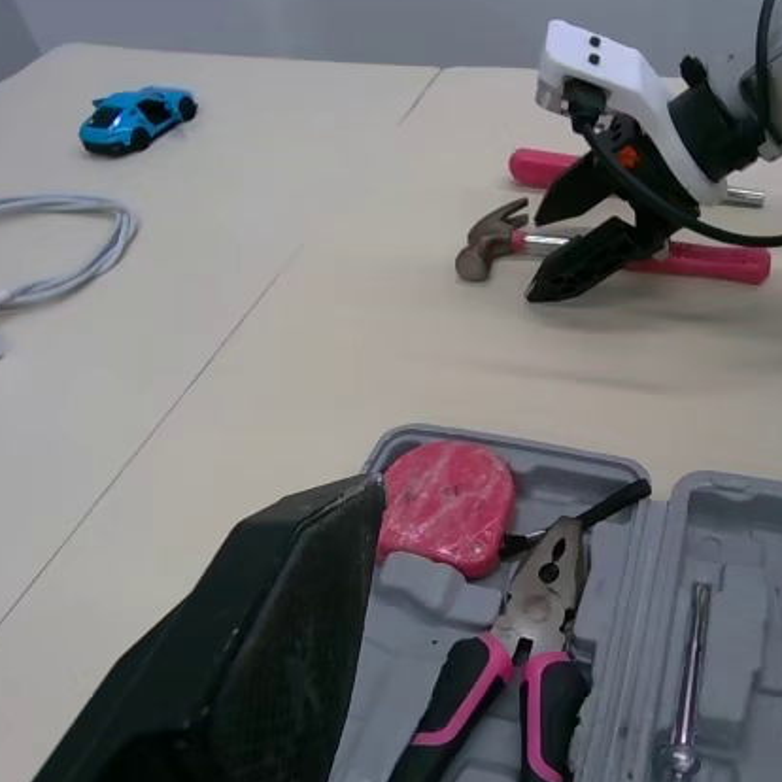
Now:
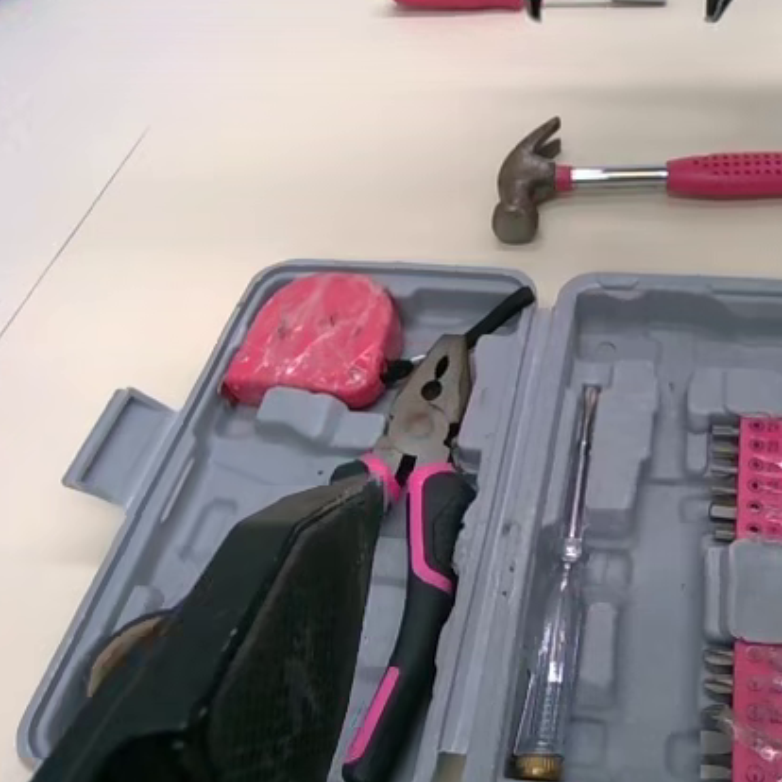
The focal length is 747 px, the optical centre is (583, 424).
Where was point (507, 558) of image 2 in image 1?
[624, 763]
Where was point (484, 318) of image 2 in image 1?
[599, 503]
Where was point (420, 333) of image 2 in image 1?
[533, 506]
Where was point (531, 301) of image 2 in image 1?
[647, 493]
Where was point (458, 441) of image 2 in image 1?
[572, 628]
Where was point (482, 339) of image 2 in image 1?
[598, 525]
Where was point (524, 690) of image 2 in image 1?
out of view
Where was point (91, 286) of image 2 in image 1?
[217, 419]
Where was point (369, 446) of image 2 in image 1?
[486, 623]
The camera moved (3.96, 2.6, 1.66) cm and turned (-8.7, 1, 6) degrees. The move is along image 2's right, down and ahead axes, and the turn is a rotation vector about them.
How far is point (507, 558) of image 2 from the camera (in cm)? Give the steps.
Match in image 1: (624, 763)
Lens distortion: small
Without the rotation = (624, 763) rotated by (8.7, -1, -6) degrees = (637, 629)
Parallax in x = 637 - 507 = 130 px
Pixels from centre = 637 - 583 = 54 px
Depth = (focal length * move right - pixels from centre * move ahead) / parallax = (747 * 3.96 - 54 * 1.66) / 130 = (2958.12 - 89.64) / 130 = 2868.48 / 130 = 22.1 cm
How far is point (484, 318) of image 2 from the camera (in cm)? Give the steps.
Match in image 1: (599, 503)
Lens distortion: small
Without the rotation = (599, 503) rotated by (8.7, -1, -6) degrees = (588, 388)
Parallax in x = 588 - 484 = 104 px
Pixels from centre = 588 - 583 = 5 px
Depth = (focal length * move right - pixels from centre * move ahead) / parallax = (747 * 3.96 - 5 * 1.66) / 104 = (2958.12 - 8.3) / 104 = 2949.82 / 104 = 28.4 cm
